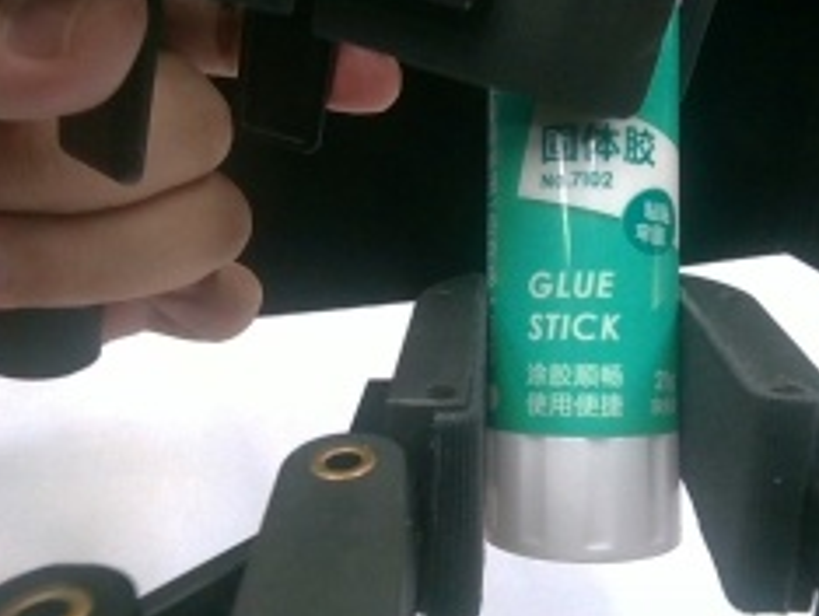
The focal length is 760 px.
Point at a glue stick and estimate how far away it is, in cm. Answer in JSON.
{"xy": [582, 180], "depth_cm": 8.4}
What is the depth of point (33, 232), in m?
0.129
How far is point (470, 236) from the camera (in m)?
1.206
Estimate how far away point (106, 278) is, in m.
0.135
